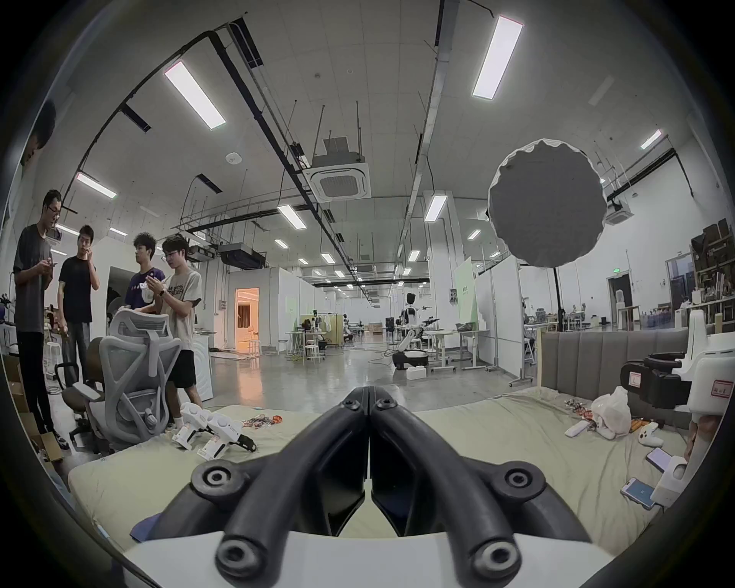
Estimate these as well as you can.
<question>Which has the larger distance to the camera, point (321, 181) or point (238, 206)?</question>
<answer>My answer is point (238, 206).</answer>
<question>what is distance of point (213, 281) to the camera</question>
<answer>I'd say 6.32 meters.</answer>
<question>the depth at point (417, 222)?</question>
<answer>About 7.17 meters.</answer>
